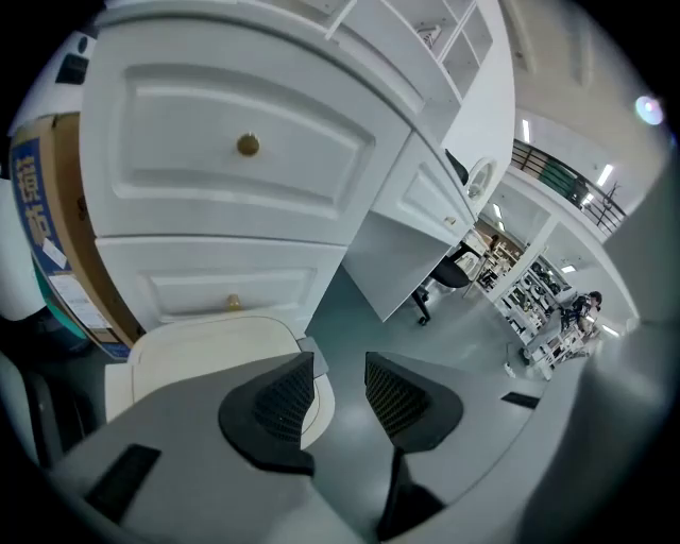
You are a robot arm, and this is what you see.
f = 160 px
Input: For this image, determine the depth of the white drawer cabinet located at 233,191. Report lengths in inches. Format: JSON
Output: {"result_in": 5.7}
